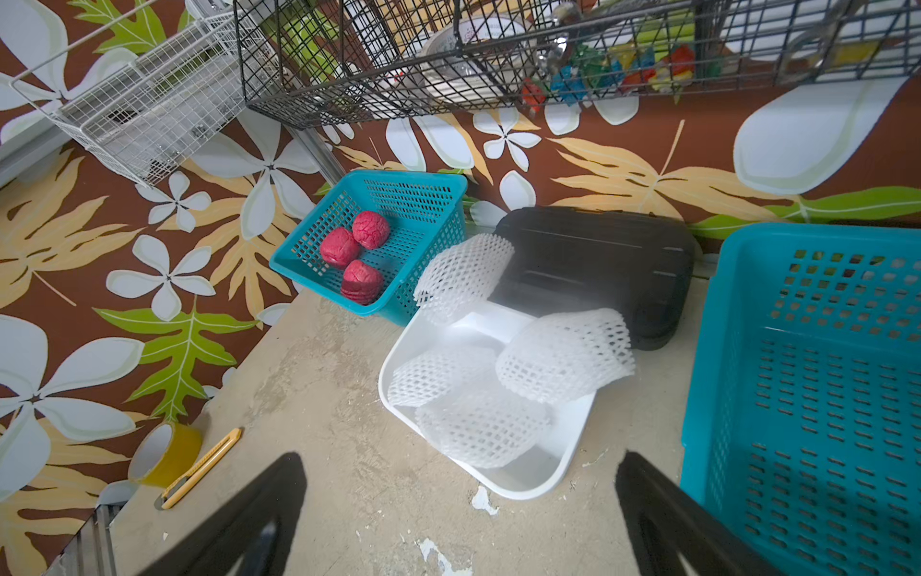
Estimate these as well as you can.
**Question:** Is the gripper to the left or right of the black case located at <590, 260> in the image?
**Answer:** Left.

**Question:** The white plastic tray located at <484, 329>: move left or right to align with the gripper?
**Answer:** Left.

